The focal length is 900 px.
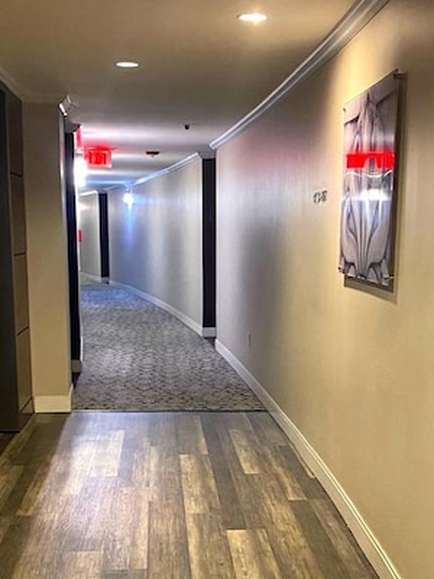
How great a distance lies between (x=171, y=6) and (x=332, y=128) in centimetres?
123

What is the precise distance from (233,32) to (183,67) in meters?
1.01

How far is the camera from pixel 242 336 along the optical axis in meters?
8.71

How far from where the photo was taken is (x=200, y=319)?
11857 millimetres

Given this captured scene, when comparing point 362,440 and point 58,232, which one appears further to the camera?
point 58,232

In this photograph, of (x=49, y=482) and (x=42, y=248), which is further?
(x=42, y=248)

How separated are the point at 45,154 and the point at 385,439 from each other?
13.8 feet

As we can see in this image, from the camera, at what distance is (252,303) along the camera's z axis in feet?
26.3

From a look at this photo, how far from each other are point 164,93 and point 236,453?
106 inches

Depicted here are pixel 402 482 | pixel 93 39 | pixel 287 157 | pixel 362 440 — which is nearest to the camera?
pixel 402 482

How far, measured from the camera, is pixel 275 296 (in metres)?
6.83

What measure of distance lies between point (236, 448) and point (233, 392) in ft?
6.68

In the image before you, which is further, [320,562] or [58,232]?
[58,232]

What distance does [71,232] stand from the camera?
8266 millimetres

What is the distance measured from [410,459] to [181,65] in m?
3.17

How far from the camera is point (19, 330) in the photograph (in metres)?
6.49

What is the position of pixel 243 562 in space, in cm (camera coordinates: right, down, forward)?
(12, 119, 382)

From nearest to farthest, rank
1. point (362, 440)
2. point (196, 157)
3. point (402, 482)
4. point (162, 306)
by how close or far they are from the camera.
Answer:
point (402, 482) → point (362, 440) → point (196, 157) → point (162, 306)

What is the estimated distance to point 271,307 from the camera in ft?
23.1

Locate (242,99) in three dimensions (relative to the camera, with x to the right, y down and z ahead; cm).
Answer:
(19, -139, 694)

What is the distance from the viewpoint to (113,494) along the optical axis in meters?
4.85

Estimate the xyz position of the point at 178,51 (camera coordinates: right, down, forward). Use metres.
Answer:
(-0.21, -1.28, 5.14)

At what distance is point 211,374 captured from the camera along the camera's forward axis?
894 cm
